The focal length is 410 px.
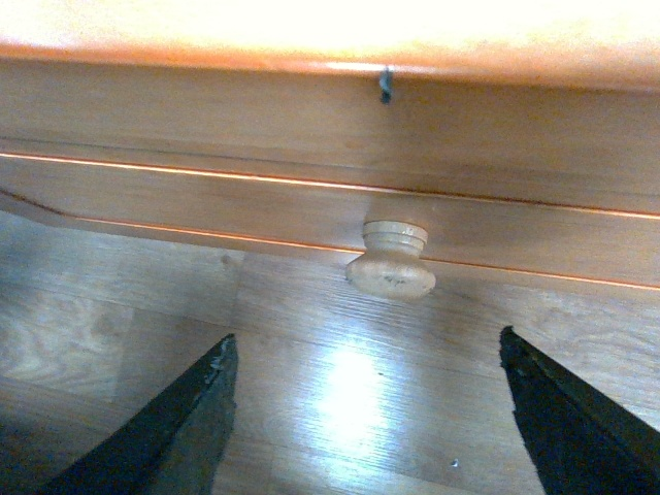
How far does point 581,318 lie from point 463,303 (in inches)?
4.83

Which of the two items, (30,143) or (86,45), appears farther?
(30,143)

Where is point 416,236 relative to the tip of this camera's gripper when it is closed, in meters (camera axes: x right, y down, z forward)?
(0.015, -0.027, 0.011)

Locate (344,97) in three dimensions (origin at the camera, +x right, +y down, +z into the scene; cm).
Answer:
(0.2, -2.3, 6.1)

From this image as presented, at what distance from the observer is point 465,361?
43.9 cm

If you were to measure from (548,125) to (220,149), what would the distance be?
2.37 inches

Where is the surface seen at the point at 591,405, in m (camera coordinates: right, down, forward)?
(0.047, 0.028, 0.073)

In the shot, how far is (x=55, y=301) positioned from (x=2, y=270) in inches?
3.73

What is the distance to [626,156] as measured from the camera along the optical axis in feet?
0.228

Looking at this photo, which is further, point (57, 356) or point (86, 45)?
point (57, 356)

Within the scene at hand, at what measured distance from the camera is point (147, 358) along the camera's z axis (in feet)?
1.581

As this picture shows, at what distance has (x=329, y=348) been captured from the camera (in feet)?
1.507

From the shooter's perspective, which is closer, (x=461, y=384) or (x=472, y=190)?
(x=472, y=190)

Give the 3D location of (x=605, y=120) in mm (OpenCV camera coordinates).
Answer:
(41, -20, 61)

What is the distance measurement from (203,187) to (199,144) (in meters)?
0.027

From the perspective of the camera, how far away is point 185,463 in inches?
2.84

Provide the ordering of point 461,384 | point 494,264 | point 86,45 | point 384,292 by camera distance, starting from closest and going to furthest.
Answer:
1. point 86,45
2. point 384,292
3. point 494,264
4. point 461,384

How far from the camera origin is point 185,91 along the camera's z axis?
6.6 cm

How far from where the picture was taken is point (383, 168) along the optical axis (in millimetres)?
79

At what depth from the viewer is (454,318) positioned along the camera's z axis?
1.475 ft

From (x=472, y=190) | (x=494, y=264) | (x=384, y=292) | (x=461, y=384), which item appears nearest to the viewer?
(x=472, y=190)

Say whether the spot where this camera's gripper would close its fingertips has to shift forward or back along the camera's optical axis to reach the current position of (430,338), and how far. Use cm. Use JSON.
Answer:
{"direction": "forward", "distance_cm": 34.8}

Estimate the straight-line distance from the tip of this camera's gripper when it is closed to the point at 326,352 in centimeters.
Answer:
36.9

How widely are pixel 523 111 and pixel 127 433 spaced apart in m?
0.082

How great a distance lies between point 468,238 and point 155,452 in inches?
3.72

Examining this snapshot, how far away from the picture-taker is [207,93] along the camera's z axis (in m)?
0.065

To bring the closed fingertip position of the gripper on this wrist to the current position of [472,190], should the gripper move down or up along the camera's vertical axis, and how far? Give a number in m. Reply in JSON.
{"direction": "up", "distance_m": 0.036}
